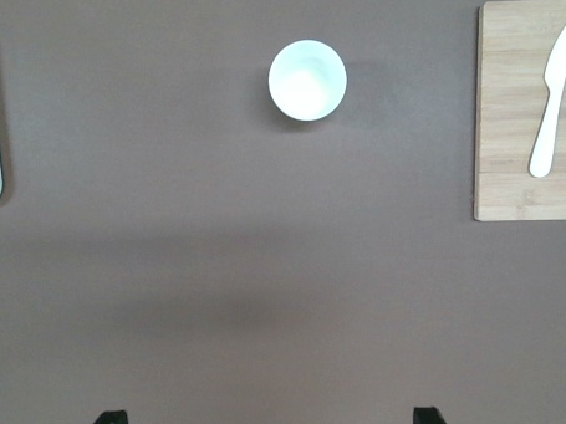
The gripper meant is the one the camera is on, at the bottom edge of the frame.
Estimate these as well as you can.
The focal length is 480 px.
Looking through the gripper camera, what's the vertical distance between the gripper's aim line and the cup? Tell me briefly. 19.1 centimetres up in the wrist view.
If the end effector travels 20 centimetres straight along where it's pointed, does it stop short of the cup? Yes.
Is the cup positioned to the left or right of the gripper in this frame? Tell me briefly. Pretty sure it's right.
